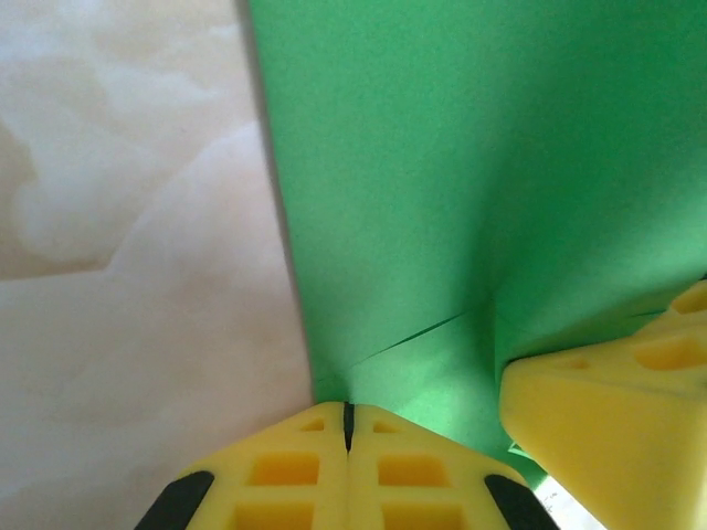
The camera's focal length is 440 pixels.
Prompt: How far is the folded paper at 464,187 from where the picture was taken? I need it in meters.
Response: ~0.087 m

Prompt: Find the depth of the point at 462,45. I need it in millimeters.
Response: ~77 mm

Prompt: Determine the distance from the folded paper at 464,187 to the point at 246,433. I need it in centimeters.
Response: ~6.6 cm

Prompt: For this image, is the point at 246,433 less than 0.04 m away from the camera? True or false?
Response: false

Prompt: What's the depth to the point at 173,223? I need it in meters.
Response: ~0.070 m

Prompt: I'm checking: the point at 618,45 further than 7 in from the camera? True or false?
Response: false

